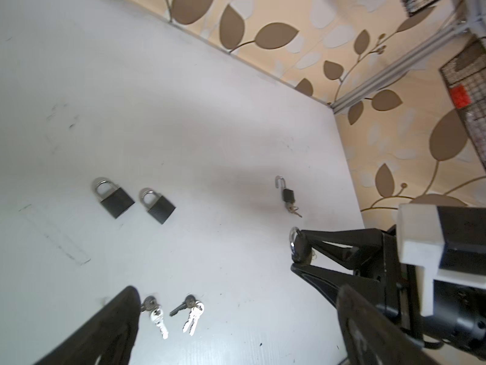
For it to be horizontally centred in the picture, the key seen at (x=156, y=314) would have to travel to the right.
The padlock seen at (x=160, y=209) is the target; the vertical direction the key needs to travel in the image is up.
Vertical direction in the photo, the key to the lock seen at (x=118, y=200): up.
